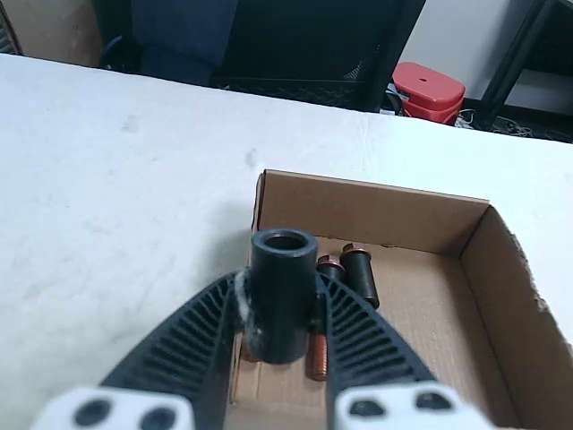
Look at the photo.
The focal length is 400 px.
As far as I can tell, the dark chair near (269, 37) is 595 millimetres from the camera.
Behind the black cylindrical sleeve near (284, 270), at a greater camera distance, sits the spot at pixel (499, 21), by 1789 millimetres.
The spot at pixel (347, 121) sits 434 millimetres from the camera.
The segment joining the black cylindrical sleeve near (284, 270) and the dark chair near (269, 37) has a length of 557 millimetres.
Between the spot at pixel (62, 118) and the spot at pixel (175, 378), the object deeper in the scene is the spot at pixel (62, 118).
Of the spot at pixel (193, 21) and the spot at pixel (529, 86), the one with the larger depth is the spot at pixel (529, 86).
The z-distance from the camera to the spot at pixel (450, 184) is 373 millimetres.
